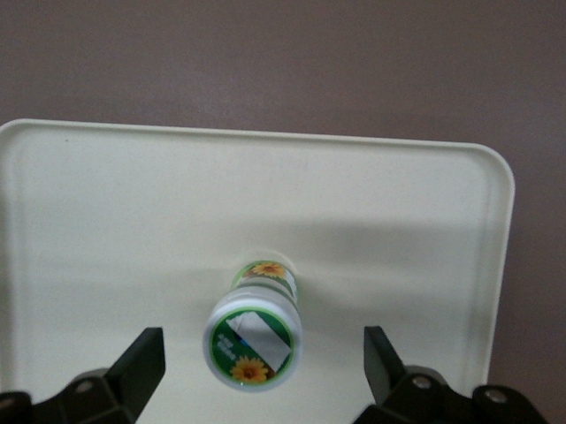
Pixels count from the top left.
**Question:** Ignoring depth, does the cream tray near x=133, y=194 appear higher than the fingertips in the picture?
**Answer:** yes

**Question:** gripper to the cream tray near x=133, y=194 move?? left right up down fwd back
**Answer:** left by 108 mm; up by 53 mm; forward by 111 mm

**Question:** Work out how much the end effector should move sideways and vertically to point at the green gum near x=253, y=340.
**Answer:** left by 8 mm; down by 17 mm

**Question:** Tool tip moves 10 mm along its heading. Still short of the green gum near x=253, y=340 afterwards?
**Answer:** yes

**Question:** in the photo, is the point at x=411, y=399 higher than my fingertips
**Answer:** no

